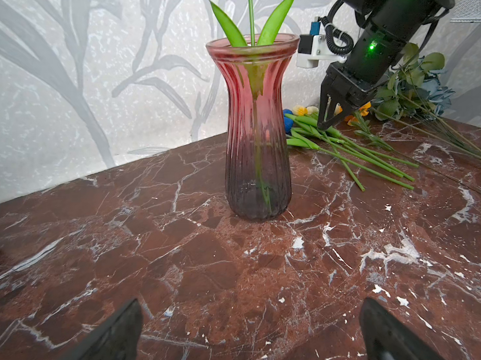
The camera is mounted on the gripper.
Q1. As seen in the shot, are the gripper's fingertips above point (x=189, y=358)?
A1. Yes.

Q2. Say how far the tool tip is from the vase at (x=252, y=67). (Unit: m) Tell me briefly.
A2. The gap from the gripper tips to the vase at (x=252, y=67) is around 0.203 m.

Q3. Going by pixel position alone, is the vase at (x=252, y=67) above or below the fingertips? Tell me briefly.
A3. The vase at (x=252, y=67) appears above the fingertips in the camera image.

